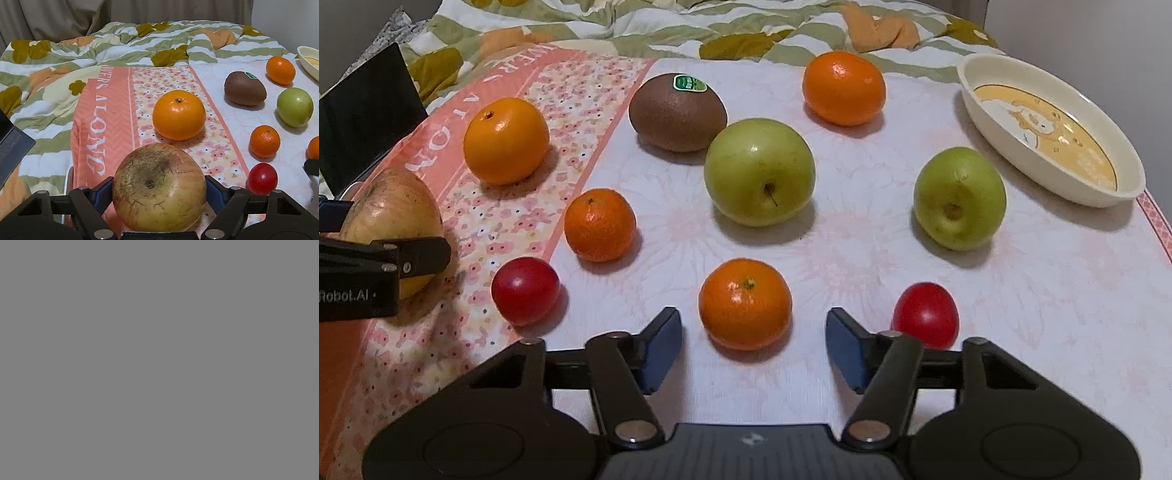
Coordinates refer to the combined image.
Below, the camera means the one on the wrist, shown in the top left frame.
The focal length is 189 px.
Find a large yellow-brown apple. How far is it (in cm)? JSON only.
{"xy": [159, 188], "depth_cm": 11.7}
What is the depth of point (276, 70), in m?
0.263
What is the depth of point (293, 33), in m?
0.820
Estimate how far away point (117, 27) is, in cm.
102.9
